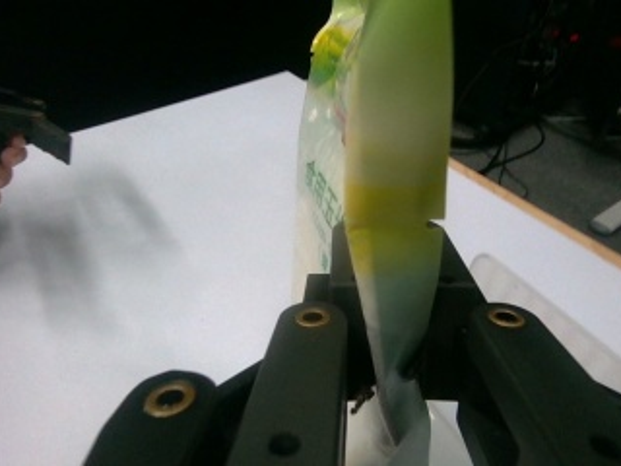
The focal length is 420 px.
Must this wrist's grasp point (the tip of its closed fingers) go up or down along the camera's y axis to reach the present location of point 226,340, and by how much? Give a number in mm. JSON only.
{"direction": "down", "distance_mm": 80}

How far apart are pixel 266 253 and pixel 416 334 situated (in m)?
0.353

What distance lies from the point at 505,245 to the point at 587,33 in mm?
1896

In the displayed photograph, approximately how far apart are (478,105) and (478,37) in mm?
259

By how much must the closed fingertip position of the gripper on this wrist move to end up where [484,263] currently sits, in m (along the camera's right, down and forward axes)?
(0.100, 0.012, 0.165)

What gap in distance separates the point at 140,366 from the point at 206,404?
31.5cm

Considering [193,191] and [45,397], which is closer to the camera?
[45,397]

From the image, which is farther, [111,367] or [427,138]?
[111,367]

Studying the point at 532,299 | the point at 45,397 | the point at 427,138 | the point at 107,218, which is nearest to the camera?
the point at 427,138

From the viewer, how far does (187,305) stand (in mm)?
381

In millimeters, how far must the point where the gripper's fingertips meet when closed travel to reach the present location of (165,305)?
313

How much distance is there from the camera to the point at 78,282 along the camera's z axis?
0.413 meters

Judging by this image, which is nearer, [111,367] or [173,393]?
[173,393]

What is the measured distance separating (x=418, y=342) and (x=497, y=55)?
177.1cm

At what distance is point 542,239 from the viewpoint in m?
0.407

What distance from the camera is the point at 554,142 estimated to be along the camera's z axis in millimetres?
1739

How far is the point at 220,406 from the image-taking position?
6.2 centimetres

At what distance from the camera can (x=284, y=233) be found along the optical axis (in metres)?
0.444

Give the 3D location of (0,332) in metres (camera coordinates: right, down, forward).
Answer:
(-0.261, 0.085, 0.374)

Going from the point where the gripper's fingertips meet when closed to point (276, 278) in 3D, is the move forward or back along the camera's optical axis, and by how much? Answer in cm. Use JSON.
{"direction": "forward", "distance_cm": 28.7}

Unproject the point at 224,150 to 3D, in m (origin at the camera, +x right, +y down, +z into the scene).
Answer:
(-0.114, -0.110, 0.574)

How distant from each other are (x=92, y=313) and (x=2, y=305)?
0.085 metres

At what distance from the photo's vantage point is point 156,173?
0.541m

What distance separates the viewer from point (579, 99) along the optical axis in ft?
6.191

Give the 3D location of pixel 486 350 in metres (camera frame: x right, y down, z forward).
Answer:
(0.028, 0.019, 0.066)

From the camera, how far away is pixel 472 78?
1656 mm

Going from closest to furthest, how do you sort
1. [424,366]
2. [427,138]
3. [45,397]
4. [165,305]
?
[427,138]
[424,366]
[45,397]
[165,305]
